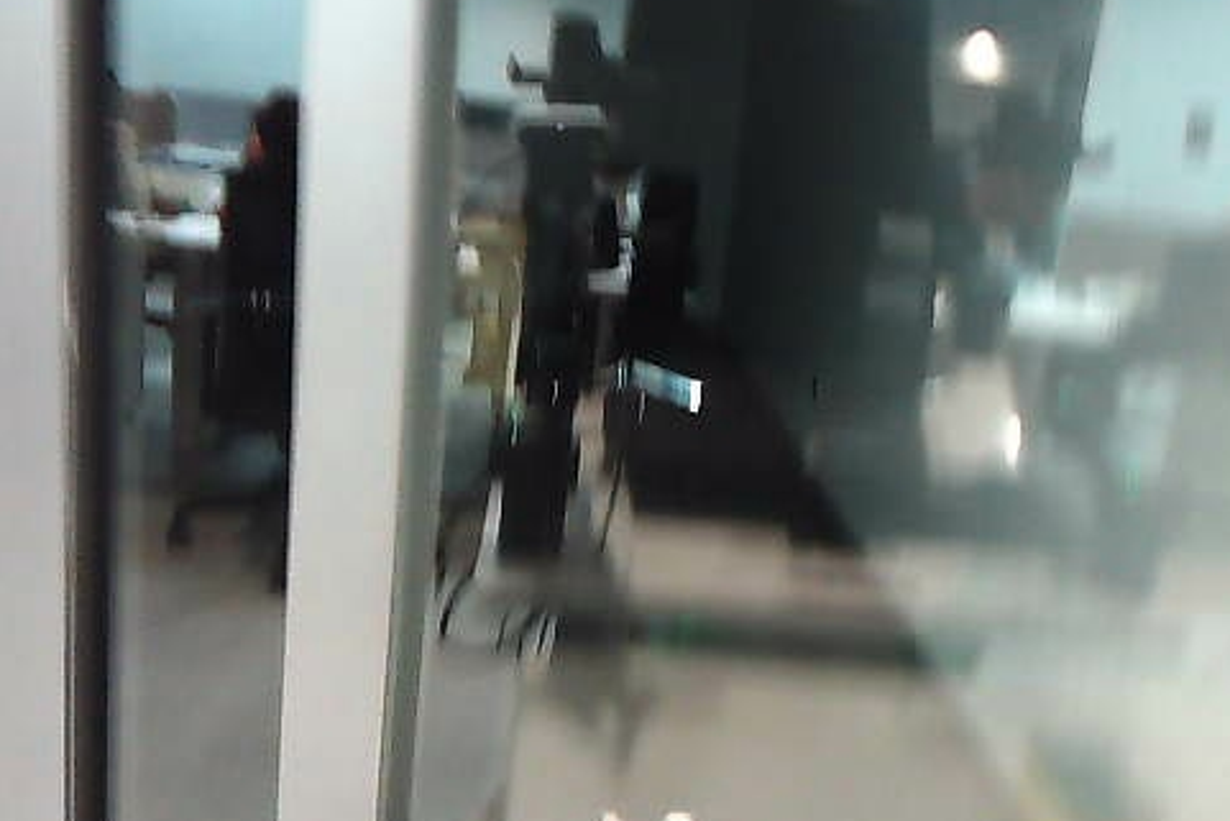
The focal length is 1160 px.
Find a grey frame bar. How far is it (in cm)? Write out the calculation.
Location: (361, 413)
Endpoints: (299, 407), (439, 411)
Size in the image = √((439 - 299)² + (411 - 407)²) = 140 px
Actual size ≈ 4.7 cm
Distance from the camera = focal length × actual size / size in the image = 1160 × 4.7 / 140 = 38.9 cm
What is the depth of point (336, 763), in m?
0.427
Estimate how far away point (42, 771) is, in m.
0.451
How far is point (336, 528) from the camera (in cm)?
40.6
